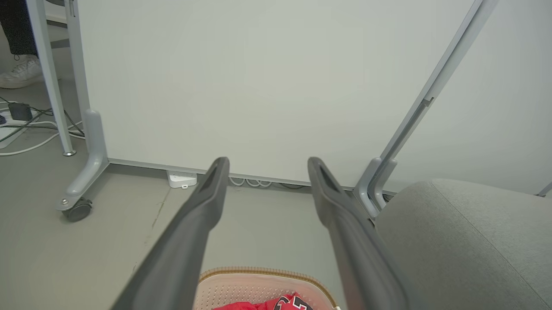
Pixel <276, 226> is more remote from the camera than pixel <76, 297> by 0.296 m.
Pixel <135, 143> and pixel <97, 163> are 0.123 m apart.
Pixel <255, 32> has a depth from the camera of 0.523 m.
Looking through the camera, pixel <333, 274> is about 0.614 m away.
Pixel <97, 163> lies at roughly 0.626 m from the camera.
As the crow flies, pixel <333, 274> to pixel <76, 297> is 0.620 m.
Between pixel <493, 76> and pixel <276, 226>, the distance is 0.887 m.
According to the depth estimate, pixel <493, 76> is 0.677 m from the camera.
